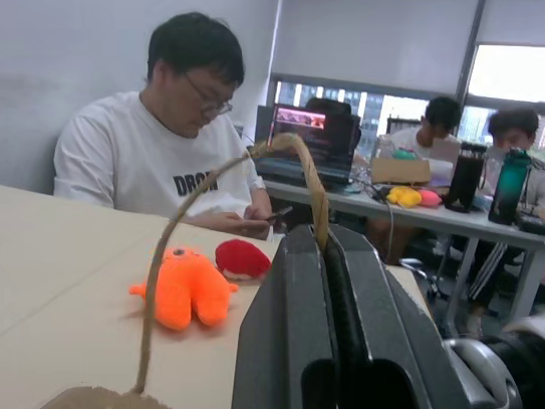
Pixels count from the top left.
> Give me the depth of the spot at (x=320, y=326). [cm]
6.1 centimeters.
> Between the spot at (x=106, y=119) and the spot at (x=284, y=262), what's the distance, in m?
0.871 meters.
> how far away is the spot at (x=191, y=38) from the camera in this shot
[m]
0.813 meters.
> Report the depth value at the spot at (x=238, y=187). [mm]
1016 millimeters.
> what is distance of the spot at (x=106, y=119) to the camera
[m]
0.844 meters.
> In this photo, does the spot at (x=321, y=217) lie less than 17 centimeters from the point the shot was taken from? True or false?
True.
